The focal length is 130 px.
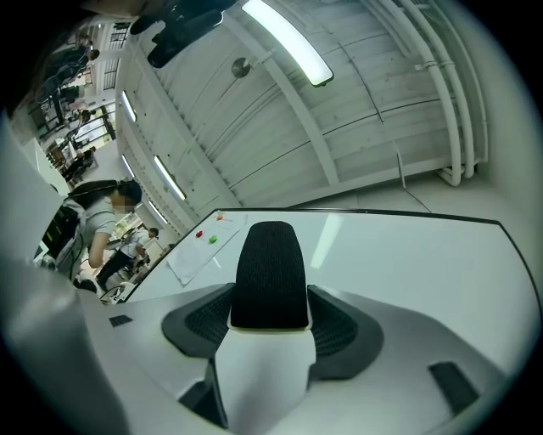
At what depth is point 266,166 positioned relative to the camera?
5.319ft

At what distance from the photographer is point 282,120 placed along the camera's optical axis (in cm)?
117.8

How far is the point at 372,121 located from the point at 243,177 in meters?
1.749

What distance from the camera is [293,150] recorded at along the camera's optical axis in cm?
134.9

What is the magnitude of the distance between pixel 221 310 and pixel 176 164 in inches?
132.30

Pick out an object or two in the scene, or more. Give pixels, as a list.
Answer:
- whiteboard (407,256)

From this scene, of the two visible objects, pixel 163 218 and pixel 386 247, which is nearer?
pixel 386 247

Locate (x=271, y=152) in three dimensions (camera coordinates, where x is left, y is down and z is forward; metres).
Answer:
(-0.001, -0.837, 1.469)

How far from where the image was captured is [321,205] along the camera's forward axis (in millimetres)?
1413

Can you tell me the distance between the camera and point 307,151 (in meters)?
1.288

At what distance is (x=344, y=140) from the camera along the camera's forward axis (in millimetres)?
1064

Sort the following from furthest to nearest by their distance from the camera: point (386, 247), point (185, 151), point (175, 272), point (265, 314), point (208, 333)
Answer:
point (185, 151)
point (175, 272)
point (386, 247)
point (265, 314)
point (208, 333)

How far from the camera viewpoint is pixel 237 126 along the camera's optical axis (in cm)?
140.5

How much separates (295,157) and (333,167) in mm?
463

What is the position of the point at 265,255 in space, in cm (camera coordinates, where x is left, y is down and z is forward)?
(0.6, 3.0, 10.9)

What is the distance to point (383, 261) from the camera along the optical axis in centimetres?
19.3

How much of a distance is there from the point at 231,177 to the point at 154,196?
4.133 m

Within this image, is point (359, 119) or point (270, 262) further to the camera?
point (359, 119)
